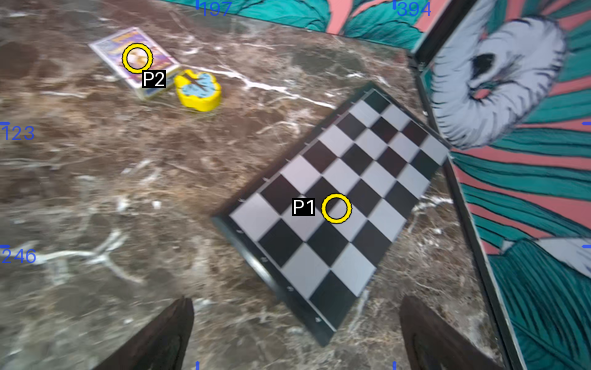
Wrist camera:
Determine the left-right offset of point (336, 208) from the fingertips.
Right: 43 mm.
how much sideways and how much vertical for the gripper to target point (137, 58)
Left: 193 mm, then up: 109 mm.
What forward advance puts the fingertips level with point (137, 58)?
Roughly 230 mm.
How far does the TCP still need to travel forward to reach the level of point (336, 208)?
Roughly 121 mm.
